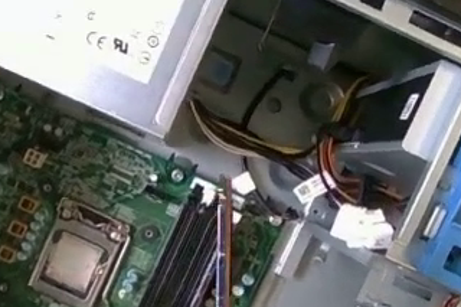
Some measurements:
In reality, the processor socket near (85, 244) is 4.9 centimeters wide.
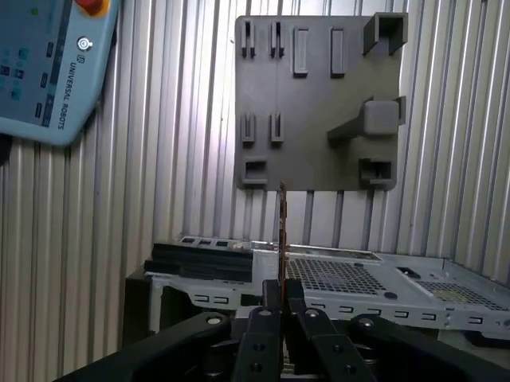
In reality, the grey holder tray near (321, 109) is 19.8 centimeters wide.
